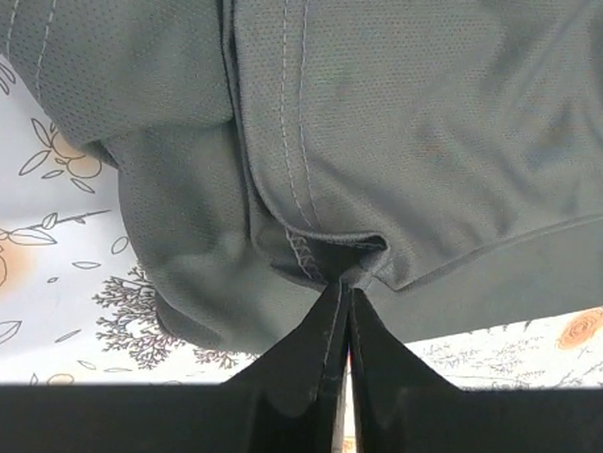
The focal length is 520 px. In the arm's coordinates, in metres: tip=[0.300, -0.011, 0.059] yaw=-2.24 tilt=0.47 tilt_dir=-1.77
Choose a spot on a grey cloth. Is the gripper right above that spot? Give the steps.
Grey cloth: at (494, 116)
Spot straight below the gripper: (304, 228)
Offset right in the image: about 0.077 m
Offset up in the image: about 0.023 m
Image right, in the arm's axes = (cos(yaw), sin(yaw)) = (cos(-2.24), sin(-2.24)) = (-0.620, -0.784)
Image up, in the arm's axes = (-sin(yaw), cos(yaw)) = (0.784, -0.620)
Move = offset right * image right + offset up * image up = 0.077 * (-0.620, -0.784) + 0.023 * (0.784, -0.620) = (-0.030, -0.075) m
Target = tip + move = (0.300, -0.011) + (-0.030, -0.075) = (0.270, -0.086) m
Distance to move = sqrt((-0.030)^2 + (-0.075)^2) = 0.081 m
Lined up (within 0.02 m)? 0.081 >= 0.02, so no
